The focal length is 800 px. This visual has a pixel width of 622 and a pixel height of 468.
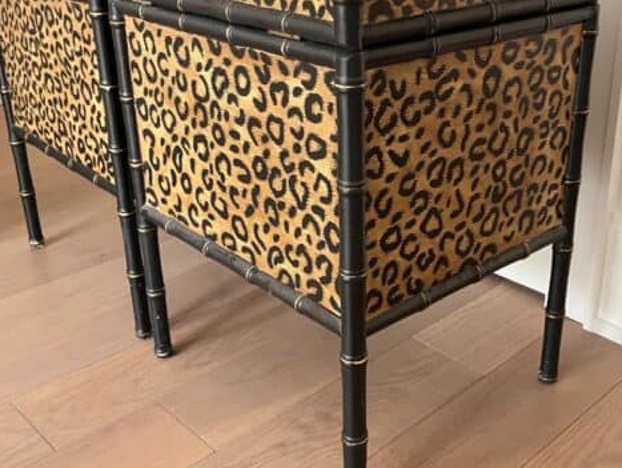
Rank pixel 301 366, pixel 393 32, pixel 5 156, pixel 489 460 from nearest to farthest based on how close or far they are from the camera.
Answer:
pixel 393 32
pixel 489 460
pixel 301 366
pixel 5 156

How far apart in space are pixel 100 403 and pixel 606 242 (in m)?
0.82

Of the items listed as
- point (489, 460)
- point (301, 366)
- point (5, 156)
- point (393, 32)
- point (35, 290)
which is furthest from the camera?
point (5, 156)

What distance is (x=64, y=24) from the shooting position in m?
1.29

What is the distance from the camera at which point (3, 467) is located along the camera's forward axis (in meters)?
1.11

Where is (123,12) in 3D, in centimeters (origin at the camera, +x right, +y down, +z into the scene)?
(-25, -30, 108)

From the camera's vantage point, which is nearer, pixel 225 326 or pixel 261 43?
pixel 261 43

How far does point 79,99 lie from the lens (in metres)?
1.33

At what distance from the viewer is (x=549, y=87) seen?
0.99 meters

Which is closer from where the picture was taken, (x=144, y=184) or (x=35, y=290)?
(x=144, y=184)

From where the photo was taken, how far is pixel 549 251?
53.2 inches

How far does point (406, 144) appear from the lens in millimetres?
864

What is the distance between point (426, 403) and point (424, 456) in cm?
11

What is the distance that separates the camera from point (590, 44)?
1006 mm

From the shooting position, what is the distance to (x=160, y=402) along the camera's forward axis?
1.22 m

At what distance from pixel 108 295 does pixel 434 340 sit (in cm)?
61

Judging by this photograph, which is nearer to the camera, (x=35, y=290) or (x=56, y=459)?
(x=56, y=459)

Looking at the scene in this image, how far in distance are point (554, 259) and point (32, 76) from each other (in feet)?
3.19

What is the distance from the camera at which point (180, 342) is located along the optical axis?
1.37m

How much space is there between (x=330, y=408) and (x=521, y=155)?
463mm

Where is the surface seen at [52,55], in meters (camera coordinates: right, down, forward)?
(-0.43, -0.30, 1.37)

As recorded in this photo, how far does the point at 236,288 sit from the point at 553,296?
0.61 metres

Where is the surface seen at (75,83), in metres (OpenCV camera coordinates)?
(-0.38, -0.24, 1.32)
